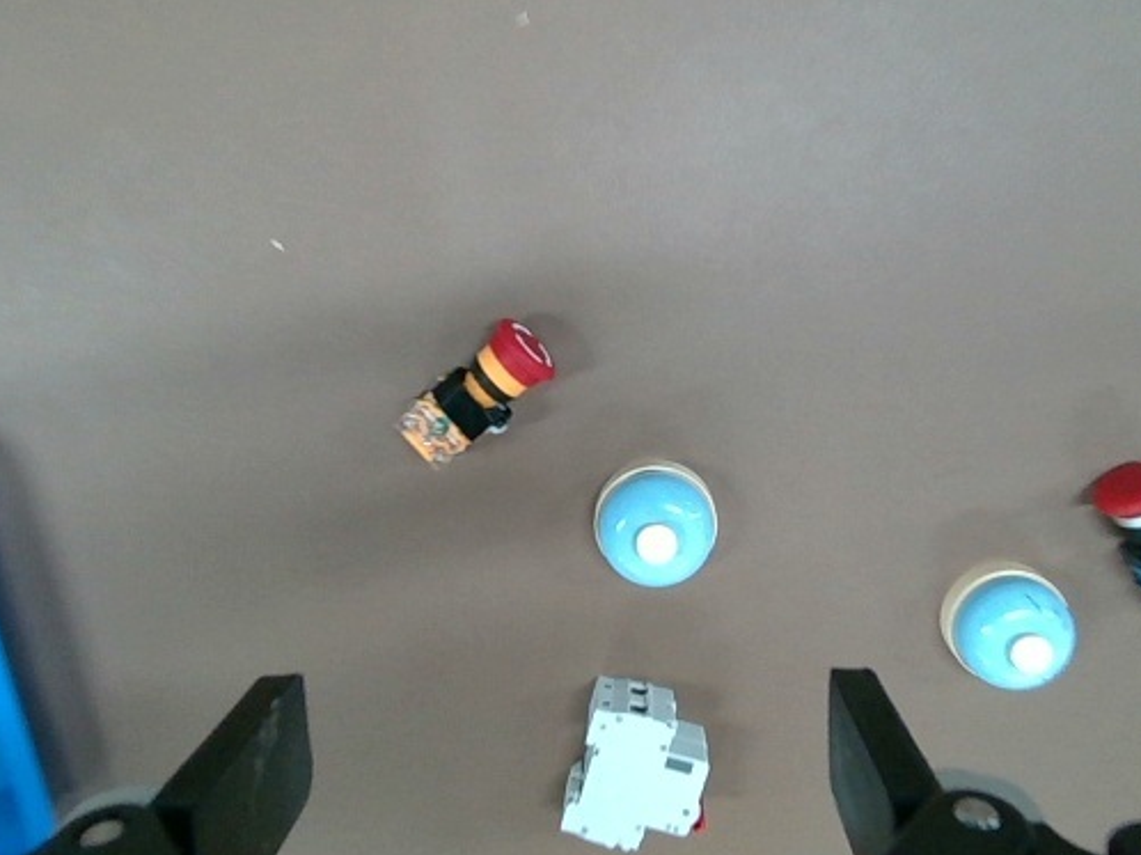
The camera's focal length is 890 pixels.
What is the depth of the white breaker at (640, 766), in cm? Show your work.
Real size ≈ 8.5 cm
Edge pixels: (622, 850), (659, 686)
Apparent size = √((659 − 622)² + (850 − 686)²) = 168 px
Depth = focal length × real size / apparent size = 890 × 8.5 / 168 = 45.0 cm
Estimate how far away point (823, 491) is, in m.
0.47
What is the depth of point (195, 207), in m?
0.45
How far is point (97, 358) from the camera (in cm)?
46.1
